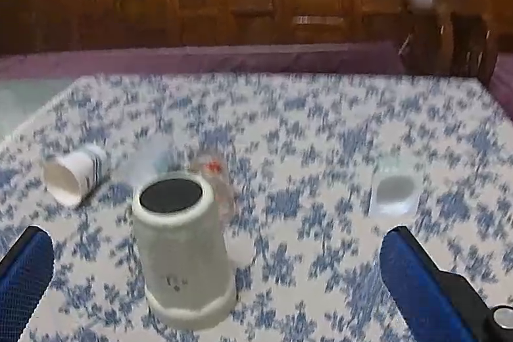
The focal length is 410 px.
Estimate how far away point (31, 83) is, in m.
1.070
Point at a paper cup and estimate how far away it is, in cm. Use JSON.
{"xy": [71, 175], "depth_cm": 52.4}
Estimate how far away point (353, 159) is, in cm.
58.8
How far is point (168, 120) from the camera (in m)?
0.767
